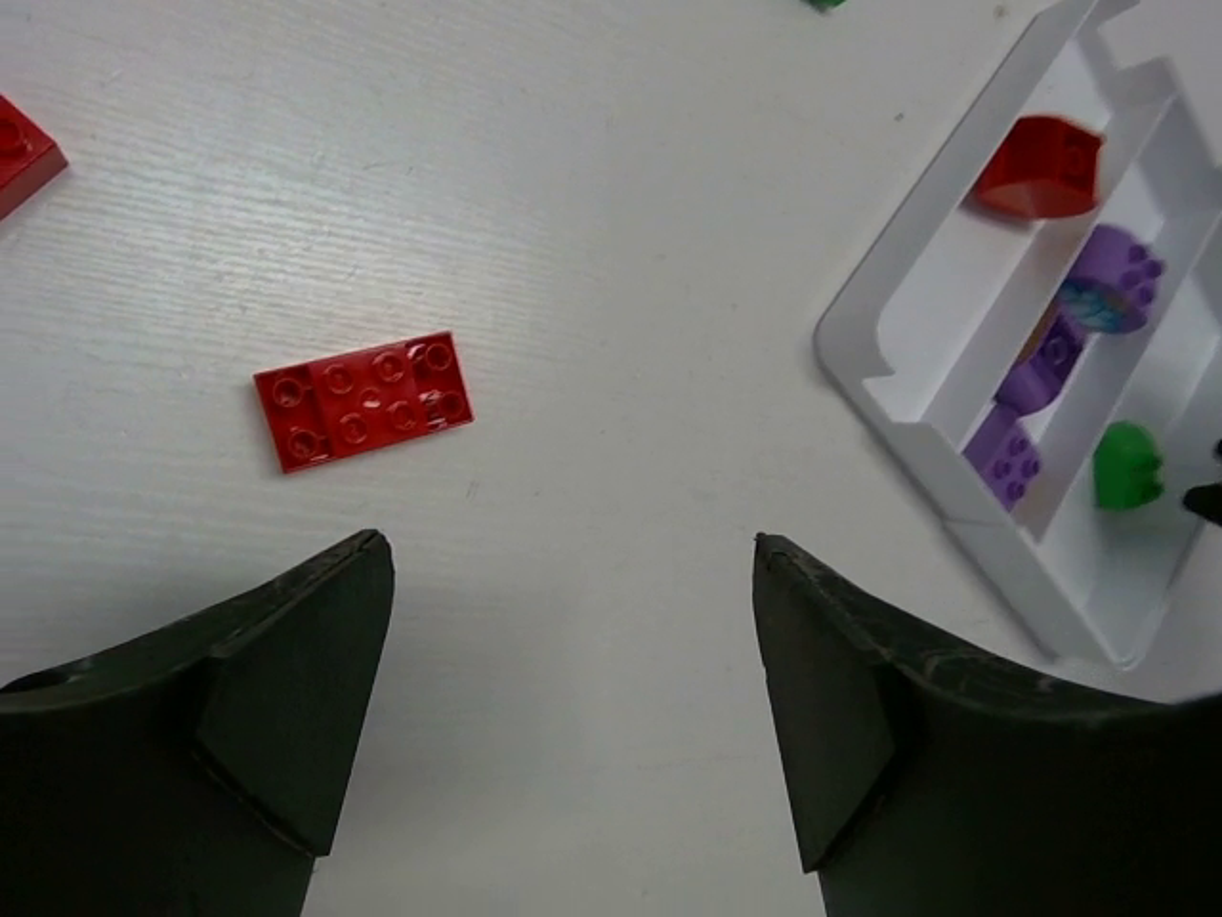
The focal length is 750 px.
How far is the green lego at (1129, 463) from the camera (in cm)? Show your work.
True size ≈ 5.1 cm
Endpoints: (1129, 423), (1129, 509)
Size in the image = 509 − 423 = 86 px
Distance = focal length × true size / size in the image = 750 × 5.1 / 86 = 44.5 cm
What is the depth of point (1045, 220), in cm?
40.7
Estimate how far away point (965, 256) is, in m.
0.38
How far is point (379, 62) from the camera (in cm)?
25.2
